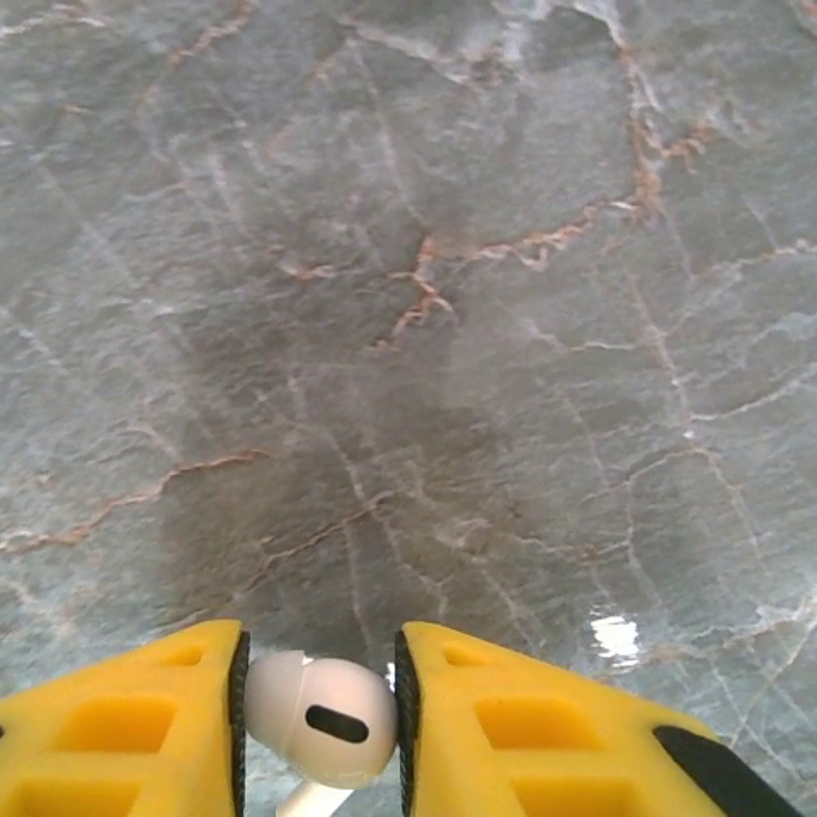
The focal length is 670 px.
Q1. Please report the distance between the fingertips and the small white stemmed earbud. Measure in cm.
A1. 1.0 cm

